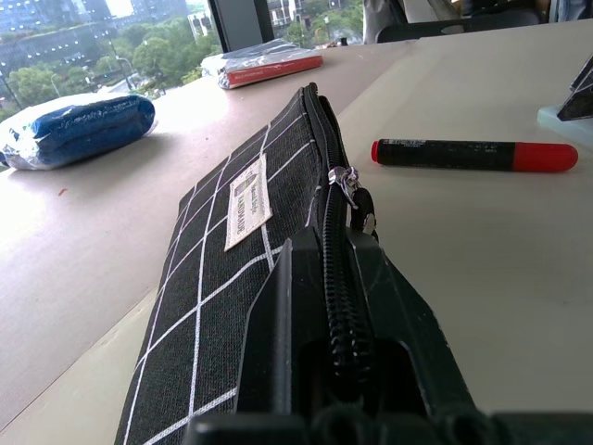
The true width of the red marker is 1.8 centimetres.
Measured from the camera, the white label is 16.7 centimetres away.
